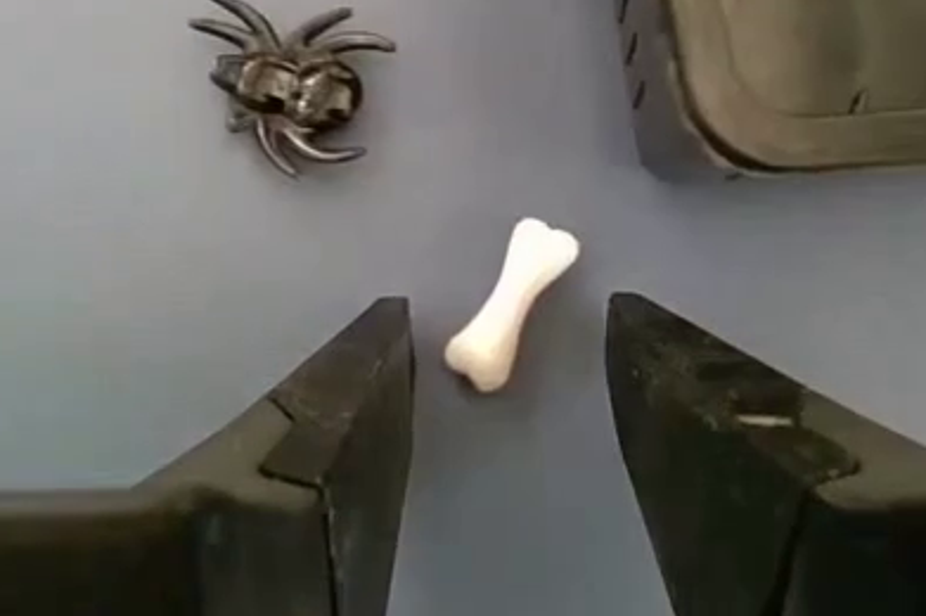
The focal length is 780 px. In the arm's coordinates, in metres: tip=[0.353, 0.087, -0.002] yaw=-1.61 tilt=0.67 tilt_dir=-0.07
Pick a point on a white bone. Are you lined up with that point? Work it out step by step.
White bone: at (517, 306)
Spot straight below the gripper: (503, 344)
Gap right in the image ≈ 0.002 m
Gap up in the image ≈ 0.005 m
Image right, in the arm's axes = (cos(yaw), sin(yaw)) = (cos(-1.61), sin(-1.61)) = (-0.039, -0.999)
Image up, in the arm's axes = (-sin(yaw), cos(yaw)) = (0.999, -0.039)
Move = gap right · image right + gap up · image up = 0.002 · (-0.039, -0.999) + 0.005 · (0.999, -0.039) = (0.005, -0.002) m
Goal = tip + move = (0.353, 0.087) + (0.005, -0.002) = (0.358, 0.085) m
Distance to move = √(0.005² + (-0.002)²) = 0.005 m
Lined up (within 0.02 m)? 0.005 < 0.02, so yes
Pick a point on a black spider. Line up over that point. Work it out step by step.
Black spider: at (287, 79)
Spot straight below the gripper: (503, 344)
Gap right in the image ≈ -0.033 m
Gap up in the image ≈ 0.040 m
Image right, in the arm's axes = (cos(yaw), sin(yaw)) = (cos(-1.61), sin(-1.61)) = (-0.039, -0.999)
Image up, in the arm's axes = (-sin(yaw), cos(yaw)) = (0.999, -0.039)
Move = gap right · image right + gap up · image up = -0.033 · (-0.039, -0.999) + 0.040 · (0.999, -0.039) = (0.041, 0.031) m
Goal = tip + move = (0.353, 0.087) + (0.041, 0.031) = (0.394, 0.118) m
Distance to move = √(0.041² + 0.031²) = 0.051 m
Already lined up (within 0.02 m)? 0.051 ≥ 0.02, so no
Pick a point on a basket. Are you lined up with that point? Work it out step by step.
Basket: at (908, 3)
Spot straight below the gripper: (503, 344)
Gap right in the image ≈ 0.068 m
Gap up in the image ≈ 0.056 m
Image right, in the arm's axes = (cos(yaw), sin(yaw)) = (cos(-1.61), sin(-1.61)) = (-0.039, -0.999)
Image up, in the arm's axes = (-sin(yaw), cos(yaw)) = (0.999, -0.039)
Move = gap right · image right + gap up · image up = 0.068 · (-0.039, -0.999) + 0.056 · (0.999, -0.039) = (0.053, -0.070) m
Goal = tip + move = (0.353, 0.087) + (0.053, -0.070) = (0.406, 0.017) m
Distance to move = √(0.053² + (-0.070)²) = 0.088 m
Lined up (within 0.02 m)? 0.088 ≥ 0.02, so no
